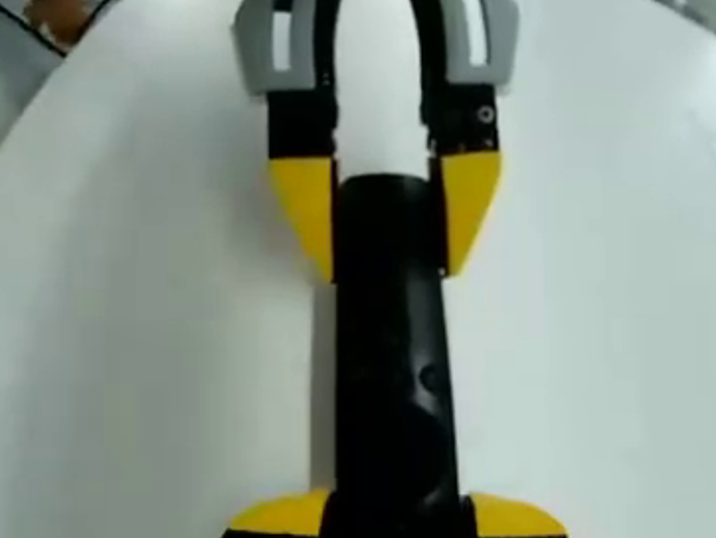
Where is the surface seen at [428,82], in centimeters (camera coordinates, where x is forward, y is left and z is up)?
(12.5, -2.2, 6.1)

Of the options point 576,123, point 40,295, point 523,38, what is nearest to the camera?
point 40,295

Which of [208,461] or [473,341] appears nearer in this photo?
[208,461]

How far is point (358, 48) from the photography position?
26.3 centimetres

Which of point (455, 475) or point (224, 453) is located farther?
point (224, 453)

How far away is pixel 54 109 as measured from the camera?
0.219 meters

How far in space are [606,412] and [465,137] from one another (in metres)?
0.127

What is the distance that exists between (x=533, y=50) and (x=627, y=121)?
0.099 m

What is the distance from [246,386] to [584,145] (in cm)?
24.1

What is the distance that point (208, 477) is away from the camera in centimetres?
12.8

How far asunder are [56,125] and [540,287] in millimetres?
303

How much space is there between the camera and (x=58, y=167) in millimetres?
193

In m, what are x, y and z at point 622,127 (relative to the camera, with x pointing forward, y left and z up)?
(0.253, -0.193, 0.108)

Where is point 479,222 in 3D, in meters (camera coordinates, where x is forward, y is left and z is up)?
(0.138, -0.041, 0.016)

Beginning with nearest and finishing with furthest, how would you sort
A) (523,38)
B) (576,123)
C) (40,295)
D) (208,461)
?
1. (208,461)
2. (40,295)
3. (576,123)
4. (523,38)

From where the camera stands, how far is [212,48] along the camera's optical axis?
25.6 centimetres

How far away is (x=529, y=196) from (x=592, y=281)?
0.182 ft

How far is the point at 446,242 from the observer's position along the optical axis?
14.1 centimetres

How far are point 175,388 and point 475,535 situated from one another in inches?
4.59

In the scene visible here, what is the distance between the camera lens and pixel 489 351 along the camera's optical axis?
0.159 meters

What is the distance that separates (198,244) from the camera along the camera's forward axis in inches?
6.86

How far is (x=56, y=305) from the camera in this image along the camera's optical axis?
153 millimetres

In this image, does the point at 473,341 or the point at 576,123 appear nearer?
the point at 473,341
